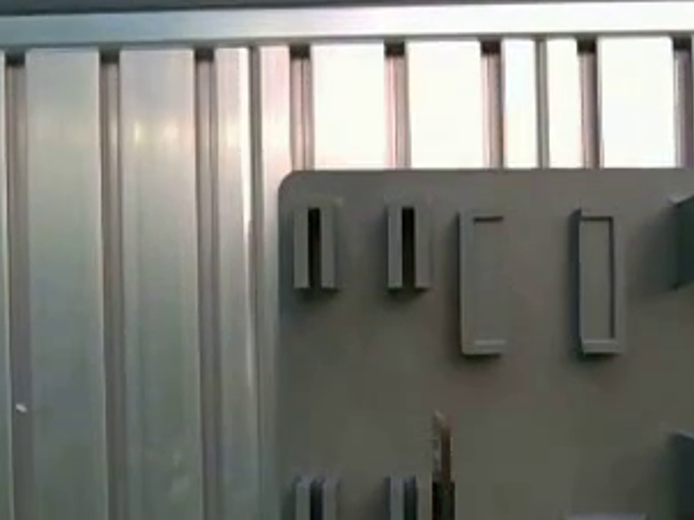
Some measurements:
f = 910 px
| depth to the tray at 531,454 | 36.1 centimetres |
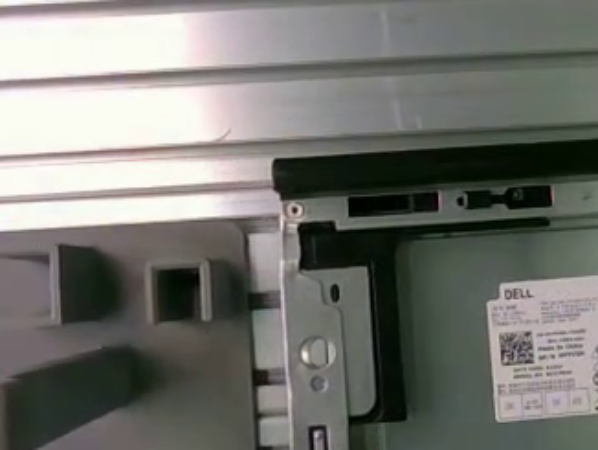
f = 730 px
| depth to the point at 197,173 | 39.3 centimetres |
